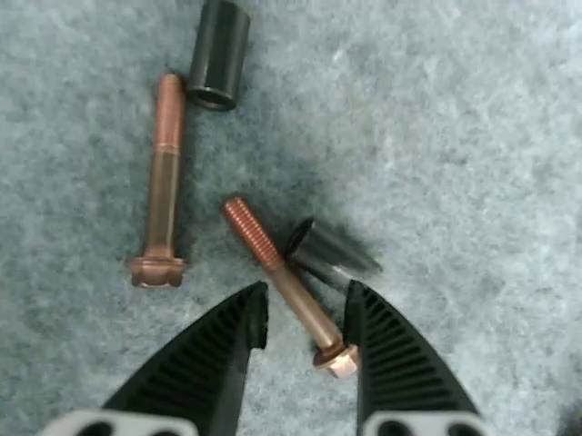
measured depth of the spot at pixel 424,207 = 167 millimeters.
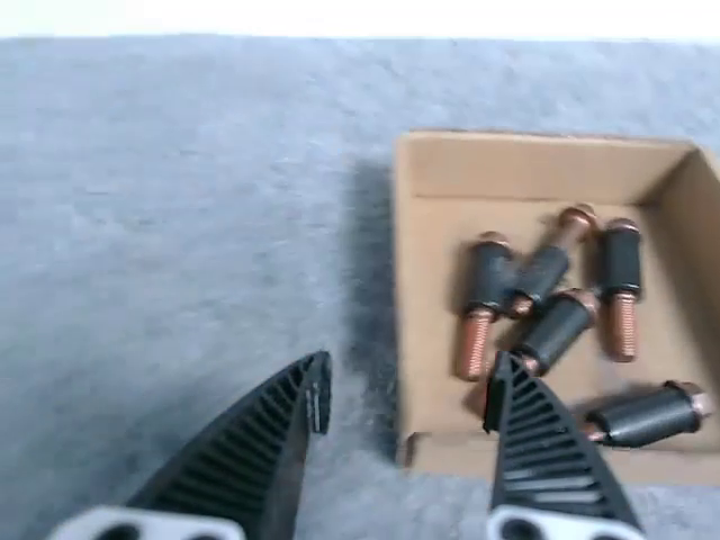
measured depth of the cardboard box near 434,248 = 256 millimeters.
